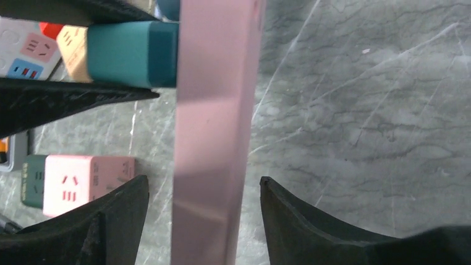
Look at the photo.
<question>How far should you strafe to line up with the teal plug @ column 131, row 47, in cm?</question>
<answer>2.8 cm to the left</answer>
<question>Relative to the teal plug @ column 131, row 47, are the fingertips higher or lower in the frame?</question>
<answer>lower</answer>
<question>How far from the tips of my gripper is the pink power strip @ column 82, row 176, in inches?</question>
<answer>5.4 in</answer>
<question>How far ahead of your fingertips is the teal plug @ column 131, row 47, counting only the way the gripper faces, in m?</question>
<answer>0.020 m</answer>
